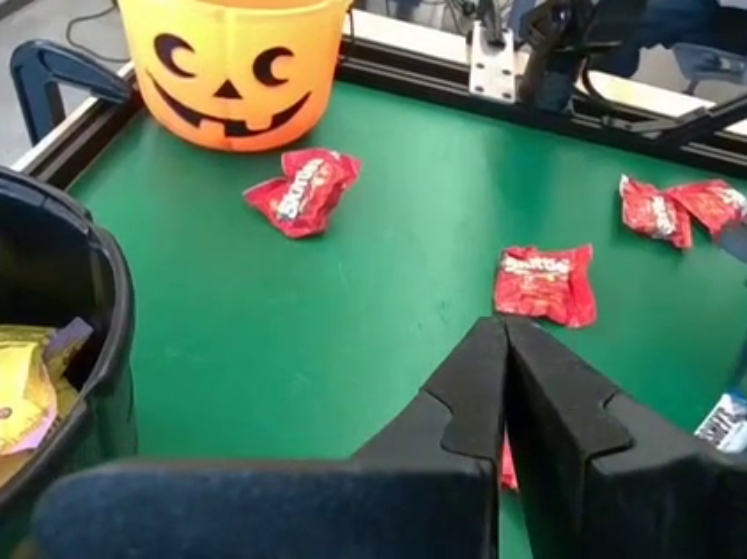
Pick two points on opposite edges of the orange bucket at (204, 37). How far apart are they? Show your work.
Actual span: about 14.9 cm
Endpoints: (126, 37), (340, 37)
Span in pixels = 340 - 126 = 214 px
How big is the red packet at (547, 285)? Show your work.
Actual span: about 7.2 cm
Endpoints: (496, 287), (589, 285)
Span in pixels = sqrt((589 - 496)^2 + (287 - 285)^2) = 93 px
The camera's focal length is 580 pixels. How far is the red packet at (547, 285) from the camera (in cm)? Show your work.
Distance = focal length * actual span / span in pixels = 580 * 7.2 / 93 = 44.9 cm
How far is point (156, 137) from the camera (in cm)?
46.5
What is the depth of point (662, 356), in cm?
42.1
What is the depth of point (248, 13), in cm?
37.4
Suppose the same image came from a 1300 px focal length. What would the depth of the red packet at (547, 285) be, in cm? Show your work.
Distance = focal length * actual span / span in pixels = 1300 * 7.2 / 93 = 100.6 cm
